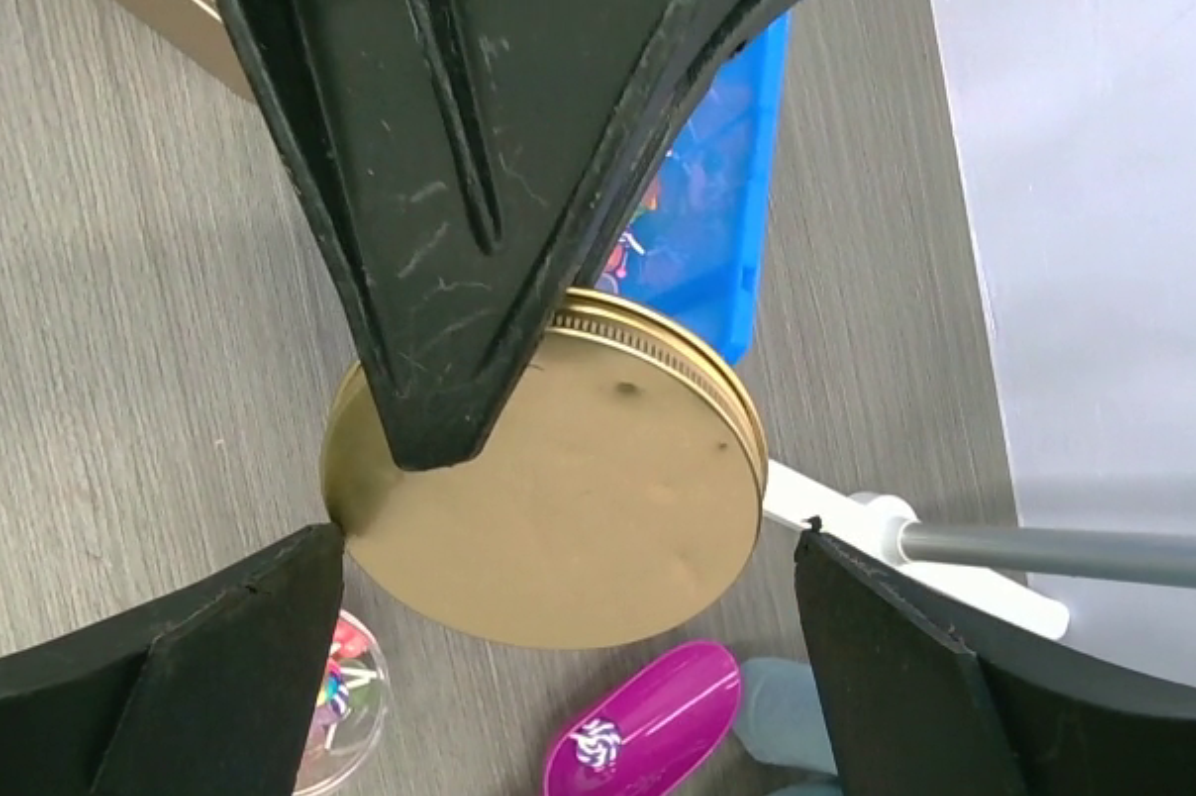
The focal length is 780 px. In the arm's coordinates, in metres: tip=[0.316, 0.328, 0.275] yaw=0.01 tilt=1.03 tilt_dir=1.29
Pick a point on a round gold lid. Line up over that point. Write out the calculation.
Round gold lid: at (606, 509)
Spot straight below the gripper: (566, 548)
Error right in the image ≈ 0.003 m
Error up in the image ≈ 0.007 m
Image right, in the arm's axes = (cos(yaw), sin(yaw)) = (cos(0.01), sin(0.01)) = (1.000, 0.010)
Image up, in the arm's axes = (-sin(yaw), cos(yaw)) = (-0.010, 1.000)
Move = error right × image right + error up × image up = 0.003 × (1.000, 0.010) + 0.007 × (-0.010, 1.000) = (0.003, 0.007) m
Goal = tip + move = (0.316, 0.328) + (0.003, 0.007) = (0.319, 0.335) m
Distance to move = √(0.003² + 0.007²) = 0.008 m
Lined up before moving (within 0.02 m)? 0.008 < 0.02, so yes
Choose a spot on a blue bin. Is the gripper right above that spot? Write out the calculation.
Blue bin: at (686, 258)
Spot straight below the gripper: (566, 548)
Error right in the image ≈ 0.149 m
Error up in the image ≈ 0.141 m
Image right, in the arm's axes = (cos(yaw), sin(yaw)) = (cos(0.01), sin(0.01)) = (1.000, 0.010)
Image up, in the arm's axes = (-sin(yaw), cos(yaw)) = (-0.010, 1.000)
Move = error right × image right + error up × image up = 0.149 × (1.000, 0.010) + 0.141 × (-0.010, 1.000) = (0.148, 0.142) m
Goal = tip + move = (0.316, 0.328) + (0.148, 0.142) = (0.464, 0.470) m
Distance to move = √(0.148² + 0.142²) = 0.205 m
Lined up (within 0.02 m)? 0.205 ≥ 0.02, so no
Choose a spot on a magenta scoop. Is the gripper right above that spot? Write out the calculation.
Magenta scoop: at (638, 743)
Spot straight below the gripper: (566, 548)
Error right in the image ≈ 0.150 m
Error up in the image ≈ -0.112 m
Image right, in the arm's axes = (cos(yaw), sin(yaw)) = (cos(0.01), sin(0.01)) = (1.000, 0.010)
Image up, in the arm's axes = (-sin(yaw), cos(yaw)) = (-0.010, 1.000)
Move = error right × image right + error up × image up = 0.150 × (1.000, 0.010) + (-0.112) × (-0.010, 1.000) = (0.151, -0.111) m
Goal = tip + move = (0.316, 0.328) + (0.151, -0.111) = (0.467, 0.217) m
Distance to move = √(0.151² + (-0.111)²) = 0.187 m
Lined up (within 0.02 m)? 0.187 ≥ 0.02, so no
